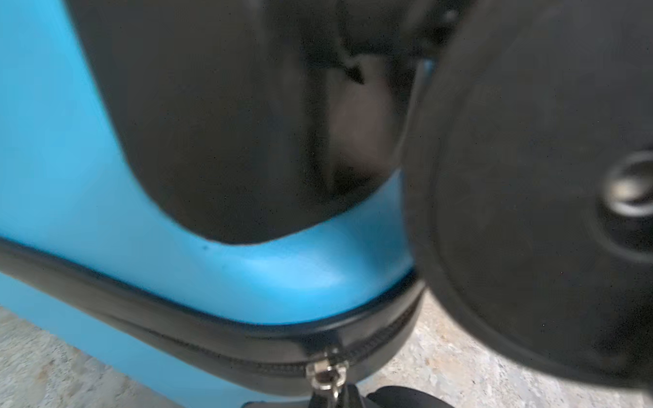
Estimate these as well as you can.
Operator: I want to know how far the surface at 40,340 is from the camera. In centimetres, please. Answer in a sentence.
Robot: The surface at 40,340 appears at a camera distance of 22.3cm.
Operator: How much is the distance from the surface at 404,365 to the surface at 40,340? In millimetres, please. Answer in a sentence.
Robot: A string stretched from the surface at 404,365 to the surface at 40,340 would measure 255mm.
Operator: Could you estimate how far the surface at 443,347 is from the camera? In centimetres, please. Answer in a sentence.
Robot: The z-distance from the camera to the surface at 443,347 is 25.9cm.
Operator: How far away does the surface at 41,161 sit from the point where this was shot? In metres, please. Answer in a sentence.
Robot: From the lens, the surface at 41,161 is about 0.067m away.
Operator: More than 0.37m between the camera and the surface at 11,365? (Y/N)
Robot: N.
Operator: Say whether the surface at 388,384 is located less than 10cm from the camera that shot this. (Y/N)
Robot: N.
